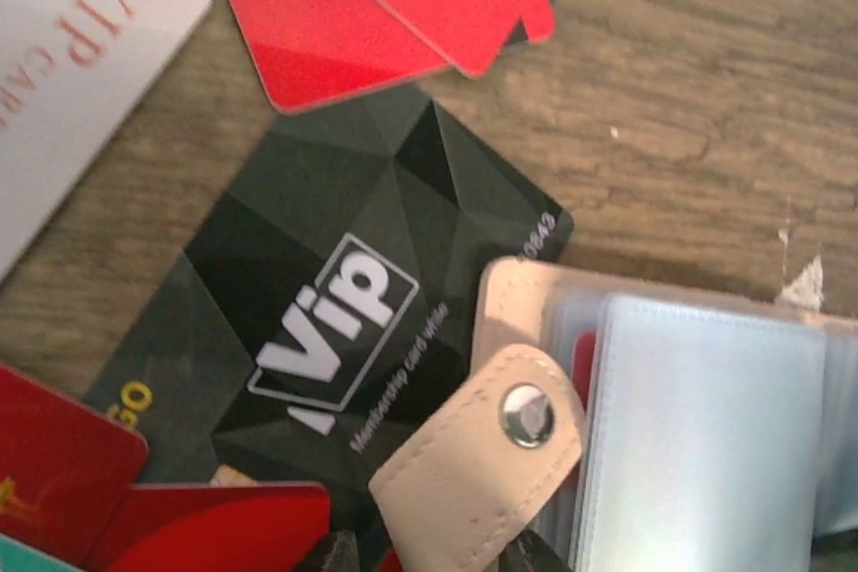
Prompt: Splitting the picture with one vertical line so the black VIP card at pixel [303, 336] and the red VIP card at pixel [468, 36] land on different sides, which side gets the black VIP card at pixel [303, 336]: right or left?
Response: Left.

Prompt: In a frame centered on the black VIP card at pixel [303, 336] with image x pointing right, is the x coordinate of the red VIP card at pixel [468, 36] positive or negative?
Response: Positive.

